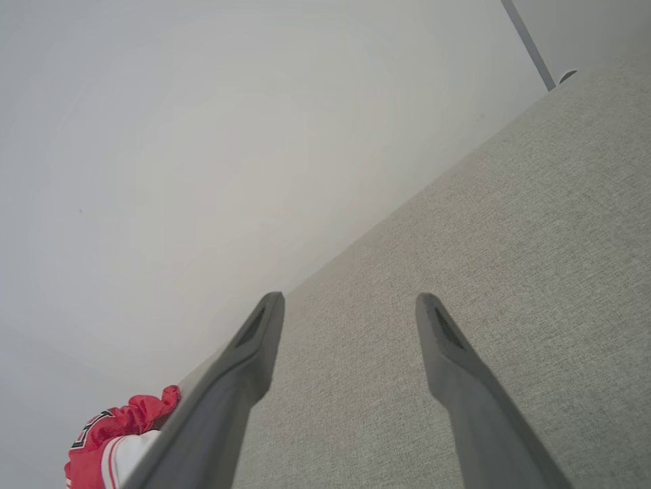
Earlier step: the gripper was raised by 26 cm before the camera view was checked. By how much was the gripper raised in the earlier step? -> 26 cm.
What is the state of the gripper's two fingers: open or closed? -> Open.
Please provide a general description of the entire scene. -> A gripper with two dark grey fingers is positioned over a broad grey surface with a fabric-like texture. A plain white wall runs along the far side of the surface, and the view is tilted. A bunched red and white cloth item lies at the lower left.
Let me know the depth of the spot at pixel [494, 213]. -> The spot at pixel [494, 213] sits about 263mm away.
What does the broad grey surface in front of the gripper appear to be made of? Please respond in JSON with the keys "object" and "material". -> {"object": "broad grey surface", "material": "woven fabric"}
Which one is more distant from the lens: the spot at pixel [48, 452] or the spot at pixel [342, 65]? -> It's the spot at pixel [48, 452].
